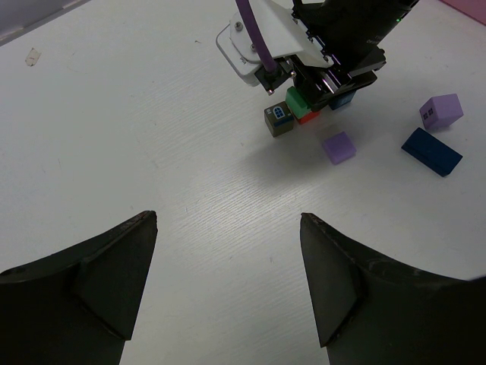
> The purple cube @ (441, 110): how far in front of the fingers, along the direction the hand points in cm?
20.7
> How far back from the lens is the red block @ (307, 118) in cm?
38.5
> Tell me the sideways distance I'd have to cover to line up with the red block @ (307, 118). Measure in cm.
right 9.5
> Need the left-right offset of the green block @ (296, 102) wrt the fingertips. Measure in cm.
right 7.1
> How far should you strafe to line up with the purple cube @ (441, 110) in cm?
right 24.4
